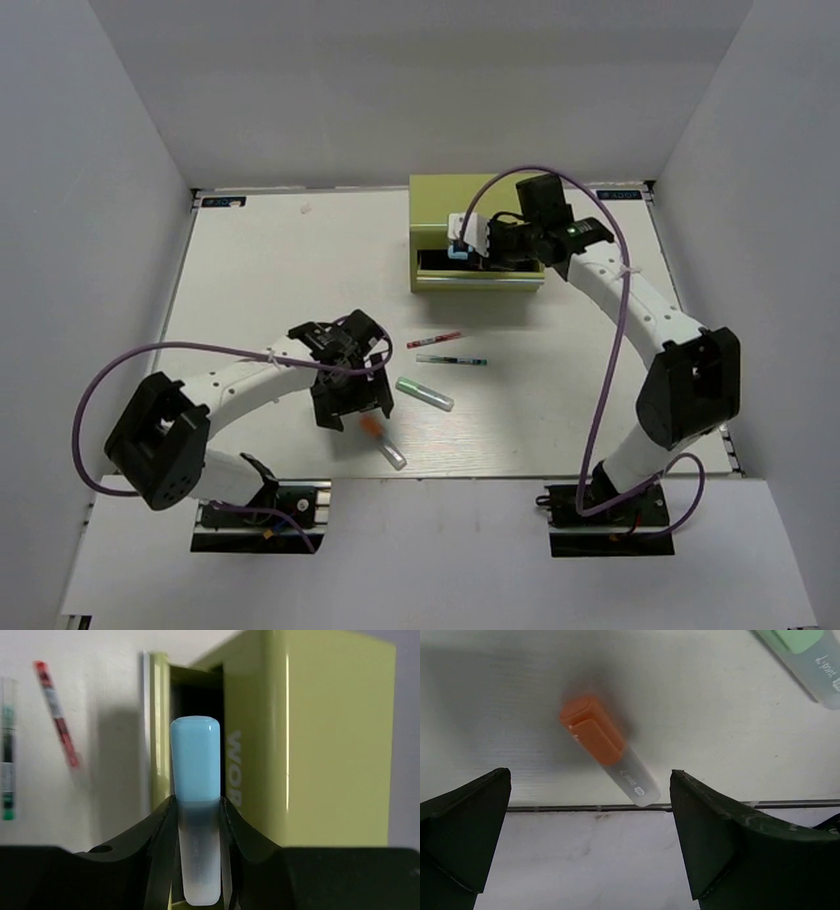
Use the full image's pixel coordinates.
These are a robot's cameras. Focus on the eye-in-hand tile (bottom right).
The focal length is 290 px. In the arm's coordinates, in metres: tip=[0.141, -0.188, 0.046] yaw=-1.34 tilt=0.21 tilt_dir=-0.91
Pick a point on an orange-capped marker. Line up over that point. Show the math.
Orange-capped marker: pixel (603, 747)
Where the gripper would land: (583, 746)
Error right in the picture ~ 0.012 m
Error up in the picture ~ -0.002 m
Picture right, in the arm's axes = (cos(yaw), sin(yaw)) = (cos(-1.34), sin(-1.34)) = (0.229, -0.973)
Picture up, in the arm's axes = (-sin(yaw), cos(yaw)) = (0.973, 0.229)
Move = error right * picture right + error up * picture up = 0.012 * (0.229, -0.973) + (-0.002) * (0.973, 0.229) = (0.001, -0.012) m
Target = tip + move = (0.141, -0.188) + (0.001, -0.012) = (0.142, -0.200) m
Length of the move = sqrt(0.001**2 + (-0.012)**2) = 0.012 m
Already lined up (within 0.02 m)? 0.012 < 0.02, so yes
